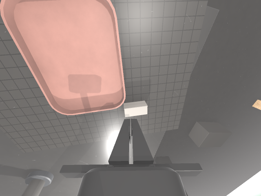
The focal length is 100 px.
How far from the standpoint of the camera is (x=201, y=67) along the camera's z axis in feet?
3.437

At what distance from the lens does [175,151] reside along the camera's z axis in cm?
173.7

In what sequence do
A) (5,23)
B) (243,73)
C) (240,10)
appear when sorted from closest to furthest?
1. (5,23)
2. (240,10)
3. (243,73)

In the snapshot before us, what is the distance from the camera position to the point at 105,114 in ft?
0.997

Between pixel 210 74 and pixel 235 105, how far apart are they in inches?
30.70

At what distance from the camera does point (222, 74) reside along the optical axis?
112.3 cm

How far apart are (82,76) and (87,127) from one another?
0.567 ft

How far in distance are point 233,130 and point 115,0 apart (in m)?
2.466

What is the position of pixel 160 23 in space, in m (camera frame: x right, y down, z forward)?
(0.067, -0.165, 0.213)

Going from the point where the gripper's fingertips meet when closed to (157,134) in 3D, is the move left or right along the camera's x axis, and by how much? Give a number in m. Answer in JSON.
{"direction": "right", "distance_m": 0.108}

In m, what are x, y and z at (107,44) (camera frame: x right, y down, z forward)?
(-0.052, -0.121, 0.214)

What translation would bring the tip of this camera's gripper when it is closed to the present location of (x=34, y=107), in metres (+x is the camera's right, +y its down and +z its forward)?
(-0.262, -0.009, 0.126)

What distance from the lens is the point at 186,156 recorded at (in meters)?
1.852

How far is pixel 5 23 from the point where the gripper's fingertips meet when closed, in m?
0.270

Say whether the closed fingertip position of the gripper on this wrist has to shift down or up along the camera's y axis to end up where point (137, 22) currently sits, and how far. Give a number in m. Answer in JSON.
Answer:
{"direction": "up", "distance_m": 0.198}

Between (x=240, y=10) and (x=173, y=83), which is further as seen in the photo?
(x=240, y=10)

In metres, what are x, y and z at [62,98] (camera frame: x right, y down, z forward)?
(-0.183, 0.002, 0.258)

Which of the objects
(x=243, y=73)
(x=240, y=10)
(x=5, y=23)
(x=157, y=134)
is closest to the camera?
(x=5, y=23)

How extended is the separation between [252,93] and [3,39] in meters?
2.248

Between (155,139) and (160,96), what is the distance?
0.655ft

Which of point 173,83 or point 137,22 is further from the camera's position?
point 173,83

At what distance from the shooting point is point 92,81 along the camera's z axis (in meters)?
0.248

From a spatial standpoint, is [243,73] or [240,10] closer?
[240,10]

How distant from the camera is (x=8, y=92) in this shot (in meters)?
0.235

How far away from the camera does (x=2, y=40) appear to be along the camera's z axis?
7.50 inches

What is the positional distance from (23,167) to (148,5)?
65.4cm

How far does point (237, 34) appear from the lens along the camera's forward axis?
93.9cm
